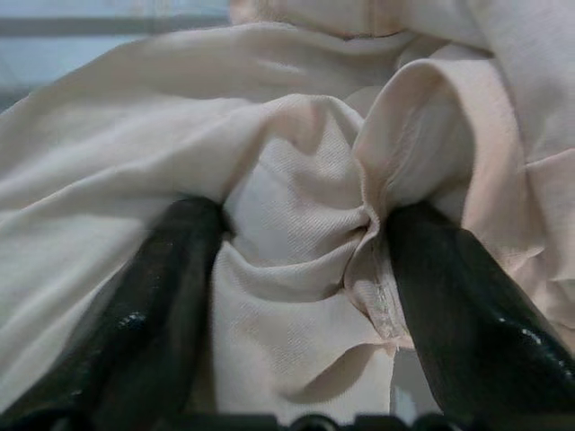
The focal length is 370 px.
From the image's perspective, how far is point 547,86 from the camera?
0.068 meters

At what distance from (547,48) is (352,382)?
3.09 inches

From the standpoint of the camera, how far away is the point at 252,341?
8.3 centimetres

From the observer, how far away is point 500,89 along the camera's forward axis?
74mm

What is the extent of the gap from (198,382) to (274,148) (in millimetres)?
51

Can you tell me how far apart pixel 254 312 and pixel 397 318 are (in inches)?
1.46

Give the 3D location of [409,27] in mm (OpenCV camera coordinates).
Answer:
(28, -42, 83)

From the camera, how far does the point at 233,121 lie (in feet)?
0.278

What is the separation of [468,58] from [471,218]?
0.113 ft

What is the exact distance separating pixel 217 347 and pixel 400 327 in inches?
1.75

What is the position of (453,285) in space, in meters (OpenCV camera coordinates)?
(0.033, 0.014, 0.071)

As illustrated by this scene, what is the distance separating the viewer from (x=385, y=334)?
91mm

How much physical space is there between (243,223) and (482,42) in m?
0.064

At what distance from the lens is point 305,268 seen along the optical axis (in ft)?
0.269

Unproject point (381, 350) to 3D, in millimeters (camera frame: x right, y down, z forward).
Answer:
(23, 33, 88)

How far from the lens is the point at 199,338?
0.257ft

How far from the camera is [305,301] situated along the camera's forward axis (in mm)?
86

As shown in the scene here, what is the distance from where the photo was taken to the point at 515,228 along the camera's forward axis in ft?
0.283
